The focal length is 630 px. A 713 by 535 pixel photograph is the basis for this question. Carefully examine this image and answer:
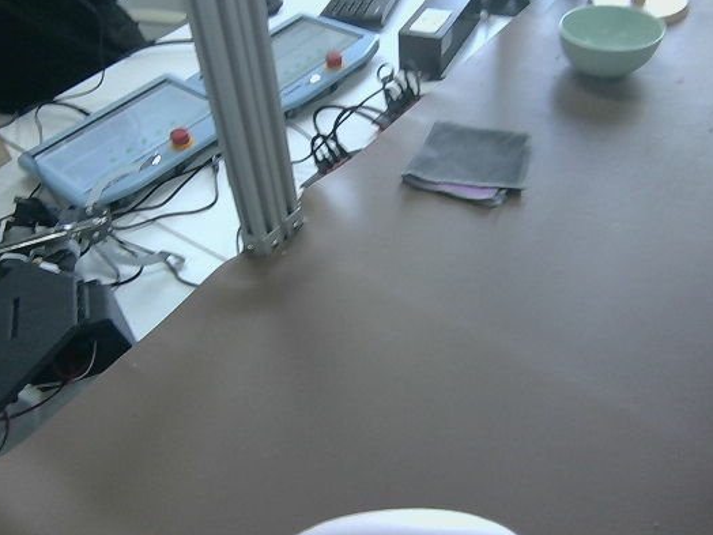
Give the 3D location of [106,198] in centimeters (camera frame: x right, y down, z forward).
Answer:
(-34.9, -9.7, 88.5)

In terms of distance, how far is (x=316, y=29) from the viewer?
1199mm

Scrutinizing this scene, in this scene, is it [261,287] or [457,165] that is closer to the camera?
[261,287]

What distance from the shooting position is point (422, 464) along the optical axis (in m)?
0.488

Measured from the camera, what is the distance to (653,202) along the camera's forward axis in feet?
2.216

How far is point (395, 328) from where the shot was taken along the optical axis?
1.913ft

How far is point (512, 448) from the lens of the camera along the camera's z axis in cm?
49.1

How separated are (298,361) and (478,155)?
13.35 inches

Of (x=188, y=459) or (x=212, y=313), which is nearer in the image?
(x=188, y=459)

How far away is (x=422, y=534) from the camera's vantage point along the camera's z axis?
4.94 inches

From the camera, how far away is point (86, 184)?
2.986 ft

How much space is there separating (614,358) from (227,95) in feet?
1.310

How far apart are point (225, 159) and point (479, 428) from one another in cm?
32.9

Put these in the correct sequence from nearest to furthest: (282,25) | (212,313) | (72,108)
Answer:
(212,313) → (72,108) → (282,25)

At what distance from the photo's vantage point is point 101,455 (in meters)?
0.519

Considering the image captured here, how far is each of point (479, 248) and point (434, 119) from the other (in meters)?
0.245

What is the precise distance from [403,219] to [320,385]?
223mm

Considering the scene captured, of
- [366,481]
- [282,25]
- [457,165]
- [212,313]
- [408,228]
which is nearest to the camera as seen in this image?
[366,481]

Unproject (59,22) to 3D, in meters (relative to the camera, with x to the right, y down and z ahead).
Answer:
(-0.653, -0.538, 1.381)

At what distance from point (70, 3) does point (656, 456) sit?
1447 millimetres

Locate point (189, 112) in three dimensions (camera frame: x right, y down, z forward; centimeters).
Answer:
(-27.1, -25.2, 102.5)

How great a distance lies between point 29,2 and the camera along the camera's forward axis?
1.333 metres

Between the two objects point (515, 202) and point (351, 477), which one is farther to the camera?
point (515, 202)
